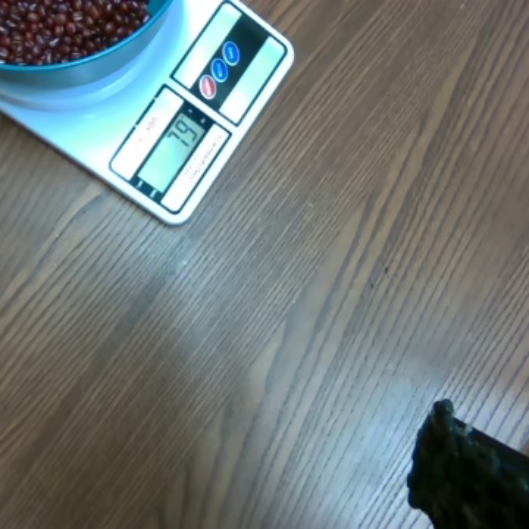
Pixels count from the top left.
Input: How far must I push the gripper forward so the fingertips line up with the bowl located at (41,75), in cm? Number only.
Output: 18.5
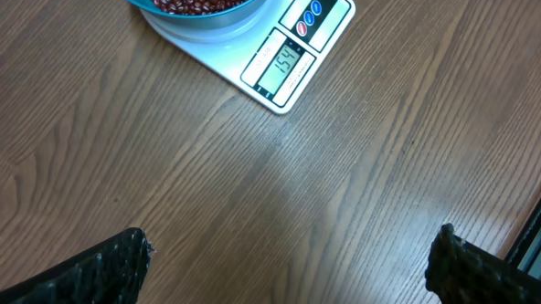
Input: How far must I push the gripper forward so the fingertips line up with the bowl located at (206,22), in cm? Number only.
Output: 19.0
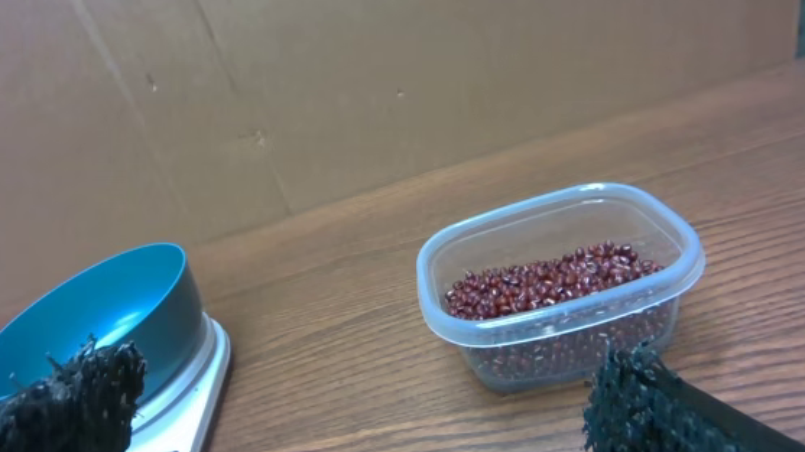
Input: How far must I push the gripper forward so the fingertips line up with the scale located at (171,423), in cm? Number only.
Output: 16.7
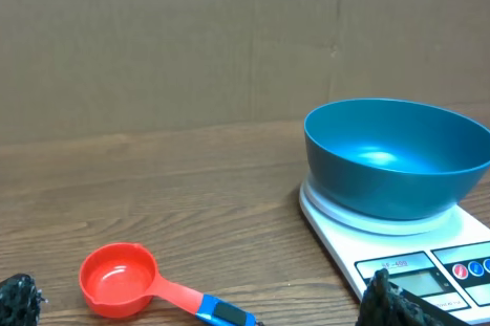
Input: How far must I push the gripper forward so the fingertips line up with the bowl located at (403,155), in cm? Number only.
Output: 28.9
